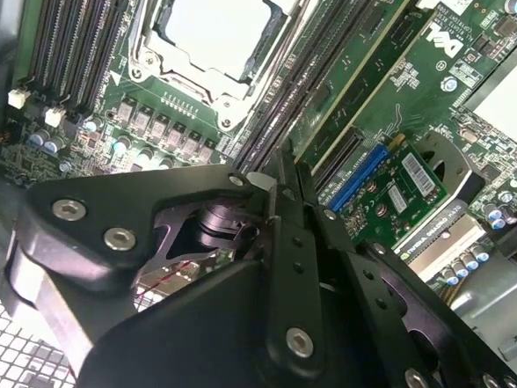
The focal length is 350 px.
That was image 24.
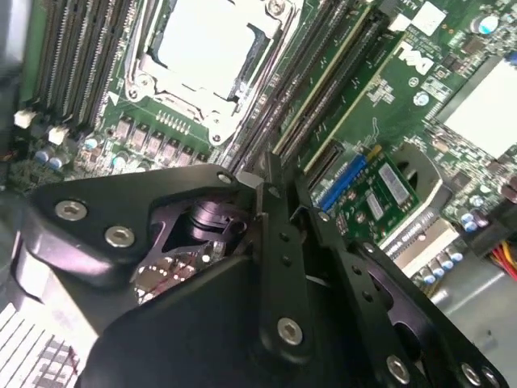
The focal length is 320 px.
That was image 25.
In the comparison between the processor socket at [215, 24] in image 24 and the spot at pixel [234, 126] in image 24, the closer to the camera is the processor socket at [215, 24] in image 24.
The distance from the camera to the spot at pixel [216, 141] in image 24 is 0.212 metres.
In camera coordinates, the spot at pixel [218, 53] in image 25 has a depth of 0.171 metres.
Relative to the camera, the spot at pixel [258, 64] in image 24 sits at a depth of 0.181 metres.
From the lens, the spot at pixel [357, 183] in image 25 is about 0.195 metres away.
